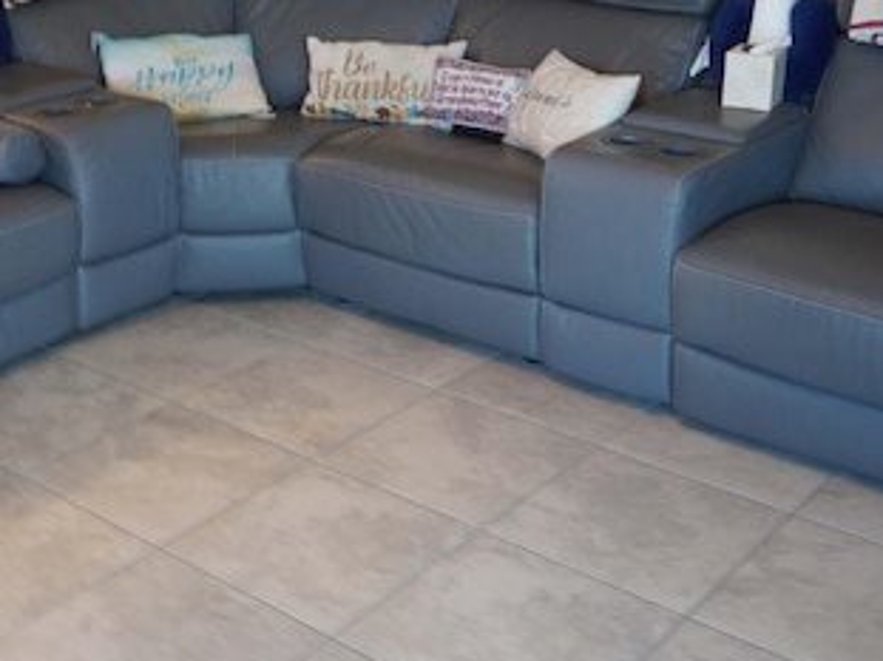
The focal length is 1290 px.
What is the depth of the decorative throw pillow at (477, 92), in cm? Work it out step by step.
Edges: (433, 80), (520, 96)
Real size: about 23.7 cm
Apparent size = sqrt((520 - 433)^2 + (96 - 80)^2) = 88 px
Distance from the camera = focal length * real size / apparent size = 1290 * 23.7 / 88 = 347.4 cm
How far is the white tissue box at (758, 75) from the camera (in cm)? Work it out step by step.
Edges: (755, 47), (755, 112)
Real size: about 15.1 cm
Apparent size = 112 - 47 = 65 px
Distance from the camera = focal length * real size / apparent size = 1290 * 15.1 / 65 = 299.7 cm
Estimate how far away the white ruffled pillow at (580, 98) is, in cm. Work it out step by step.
Edges: (526, 77), (629, 111)
Real size: about 26.8 cm
Apparent size = sqrt((629 - 526)^2 + (111 - 77)^2) = 108 px
Distance from the camera = focal length * real size / apparent size = 1290 * 26.8 / 108 = 320.1 cm
